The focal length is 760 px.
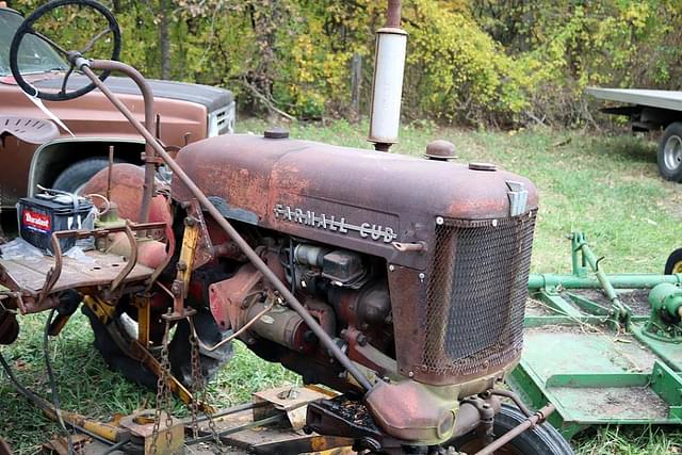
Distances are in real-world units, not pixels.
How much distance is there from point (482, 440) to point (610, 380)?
1.49 metres

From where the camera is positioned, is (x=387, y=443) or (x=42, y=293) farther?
(x=42, y=293)

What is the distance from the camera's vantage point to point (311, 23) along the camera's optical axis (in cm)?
1393

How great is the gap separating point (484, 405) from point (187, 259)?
124 centimetres

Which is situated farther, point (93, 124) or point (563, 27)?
point (563, 27)

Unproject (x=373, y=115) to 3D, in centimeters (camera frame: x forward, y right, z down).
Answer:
(323, 14, -48)

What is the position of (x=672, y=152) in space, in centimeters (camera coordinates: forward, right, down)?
(1093, 477, -107)

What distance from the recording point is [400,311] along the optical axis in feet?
7.82

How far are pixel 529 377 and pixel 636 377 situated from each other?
1.87ft

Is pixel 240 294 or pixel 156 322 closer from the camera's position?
pixel 240 294

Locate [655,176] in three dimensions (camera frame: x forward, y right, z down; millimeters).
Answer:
(10867, 4500, -731)

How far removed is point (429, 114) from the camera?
15094mm

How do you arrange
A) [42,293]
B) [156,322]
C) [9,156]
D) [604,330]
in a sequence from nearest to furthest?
1. [42,293]
2. [156,322]
3. [604,330]
4. [9,156]

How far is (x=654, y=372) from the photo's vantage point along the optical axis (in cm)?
389

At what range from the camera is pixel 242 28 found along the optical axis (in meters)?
13.3

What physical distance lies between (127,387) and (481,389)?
221cm

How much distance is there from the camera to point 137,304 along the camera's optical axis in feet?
11.4

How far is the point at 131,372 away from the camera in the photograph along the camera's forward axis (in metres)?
4.06

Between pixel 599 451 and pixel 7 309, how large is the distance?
2749mm

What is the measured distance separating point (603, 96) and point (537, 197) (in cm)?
1025

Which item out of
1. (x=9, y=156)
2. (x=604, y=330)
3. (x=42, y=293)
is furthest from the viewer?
(x=9, y=156)

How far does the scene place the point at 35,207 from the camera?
3.32m

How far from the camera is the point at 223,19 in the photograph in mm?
13062
